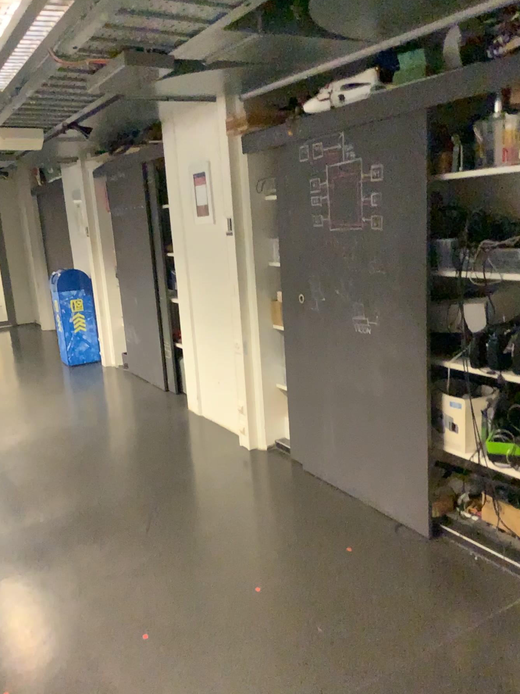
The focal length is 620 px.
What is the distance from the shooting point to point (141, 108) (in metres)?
3.96

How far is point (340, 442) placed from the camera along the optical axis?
3369 millimetres

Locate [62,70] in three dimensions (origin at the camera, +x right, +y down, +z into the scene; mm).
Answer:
(-734, -1028, 2315)

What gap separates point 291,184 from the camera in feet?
11.1

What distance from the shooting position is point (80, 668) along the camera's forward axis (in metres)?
2.18

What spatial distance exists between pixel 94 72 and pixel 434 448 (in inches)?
88.5

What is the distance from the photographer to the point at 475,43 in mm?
2335

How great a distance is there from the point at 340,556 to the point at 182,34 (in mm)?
2187

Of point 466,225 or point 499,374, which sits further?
point 466,225

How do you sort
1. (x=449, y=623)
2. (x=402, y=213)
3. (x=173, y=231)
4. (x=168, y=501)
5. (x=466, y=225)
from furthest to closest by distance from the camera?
(x=173, y=231) > (x=168, y=501) > (x=466, y=225) > (x=402, y=213) > (x=449, y=623)

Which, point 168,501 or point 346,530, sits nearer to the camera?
point 346,530

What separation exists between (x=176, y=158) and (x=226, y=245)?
1.07 m

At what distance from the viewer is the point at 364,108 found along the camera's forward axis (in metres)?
2.77

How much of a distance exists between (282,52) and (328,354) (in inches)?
58.8

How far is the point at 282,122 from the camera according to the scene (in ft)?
11.6

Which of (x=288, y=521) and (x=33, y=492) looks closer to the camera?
(x=288, y=521)

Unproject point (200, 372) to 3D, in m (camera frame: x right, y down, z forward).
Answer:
(-0.46, 0.19, 4.79)

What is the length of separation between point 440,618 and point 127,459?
2408 millimetres

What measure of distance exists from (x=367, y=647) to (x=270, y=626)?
1.20 feet

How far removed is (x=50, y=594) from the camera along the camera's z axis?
8.65 feet

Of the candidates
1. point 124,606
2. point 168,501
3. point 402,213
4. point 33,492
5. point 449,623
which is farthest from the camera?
point 33,492

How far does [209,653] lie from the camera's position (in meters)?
2.21

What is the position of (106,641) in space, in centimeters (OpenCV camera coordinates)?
(-57, 110, 231)
